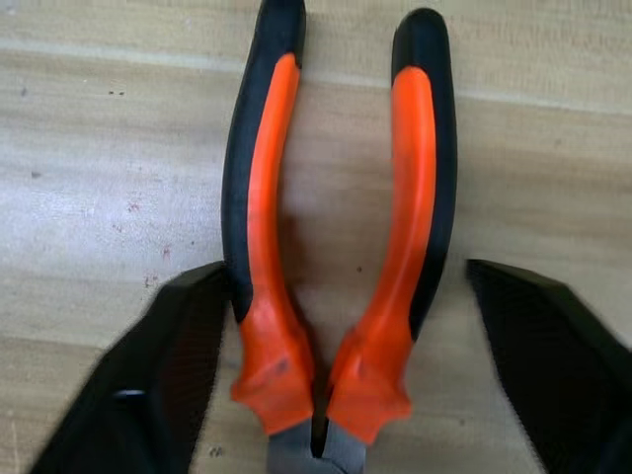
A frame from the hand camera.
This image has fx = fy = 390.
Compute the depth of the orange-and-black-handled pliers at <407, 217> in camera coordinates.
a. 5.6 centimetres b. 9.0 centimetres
b. 9.0 centimetres
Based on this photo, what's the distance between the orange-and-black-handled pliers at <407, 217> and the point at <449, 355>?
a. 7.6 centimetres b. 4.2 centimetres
b. 4.2 centimetres
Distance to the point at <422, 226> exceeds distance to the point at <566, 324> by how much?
2.1 centimetres
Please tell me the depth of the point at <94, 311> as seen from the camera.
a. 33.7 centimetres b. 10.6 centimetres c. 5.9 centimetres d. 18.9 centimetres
b. 10.6 centimetres
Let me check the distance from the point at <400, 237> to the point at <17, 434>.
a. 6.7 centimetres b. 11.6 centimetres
b. 11.6 centimetres
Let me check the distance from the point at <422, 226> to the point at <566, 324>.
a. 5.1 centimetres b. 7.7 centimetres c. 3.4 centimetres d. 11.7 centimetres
c. 3.4 centimetres
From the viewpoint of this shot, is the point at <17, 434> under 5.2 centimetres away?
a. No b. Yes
a. No
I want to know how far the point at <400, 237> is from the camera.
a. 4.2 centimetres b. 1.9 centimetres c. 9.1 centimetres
c. 9.1 centimetres
